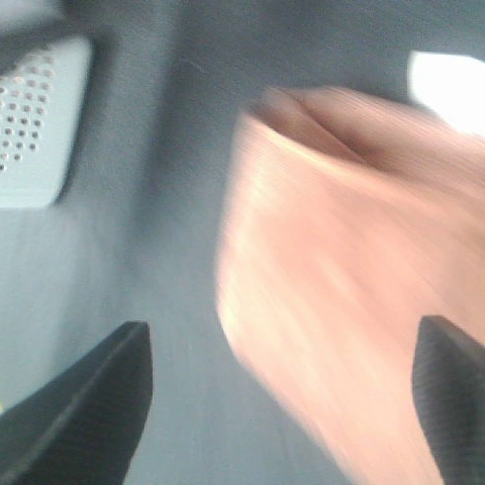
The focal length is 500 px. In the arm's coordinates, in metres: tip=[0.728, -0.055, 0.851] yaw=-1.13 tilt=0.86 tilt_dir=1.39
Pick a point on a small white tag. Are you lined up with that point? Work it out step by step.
Small white tag: pixel (473, 96)
Where the gripper would land if it went straight down: (460, 324)
Error right in the picture ≈ 0.009 m
Error up in the picture ≈ 0.089 m
Picture right, in the arm's axes = (cos(yaw), sin(yaw)) = (cos(-1.13), sin(-1.13)) = (0.427, -0.904)
Picture up, in the arm's axes = (-sin(yaw), cos(yaw)) = (0.904, 0.427)
Move = error right × picture right + error up × picture up = 0.009 × (0.427, -0.904) + 0.089 × (0.904, 0.427) = (0.084, 0.030) m
New position = tip + move = (0.728, -0.055) + (0.084, 0.030) = (0.812, -0.025) m
Distance to move = √(0.084² + 0.030²) = 0.089 m
Lined up (within 0.02 m)? 0.089 ≥ 0.02, so no
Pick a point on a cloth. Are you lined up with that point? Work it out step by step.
Cloth: pixel (374, 217)
Where the gripper would land if it went straight down: (460, 324)
Error right in the picture ≈ -0.038 m
Error up in the picture ≈ 0.044 m
Picture right, in the arm's axes = (cos(yaw), sin(yaw)) = (cos(-1.13), sin(-1.13)) = (0.427, -0.904)
Picture up, in the arm's axes = (-sin(yaw), cos(yaw)) = (0.904, 0.427)
Move = error right × picture right + error up × picture up = -0.038 × (0.427, -0.904) + 0.044 × (0.904, 0.427) = (0.024, 0.053) m
New position = tip + move = (0.728, -0.055) + (0.024, 0.053) = (0.752, -0.002) m
Distance to move = √(0.024² + 0.053²) = 0.058 m
Lined up (within 0.02 m)? 0.058 ≥ 0.02, so no
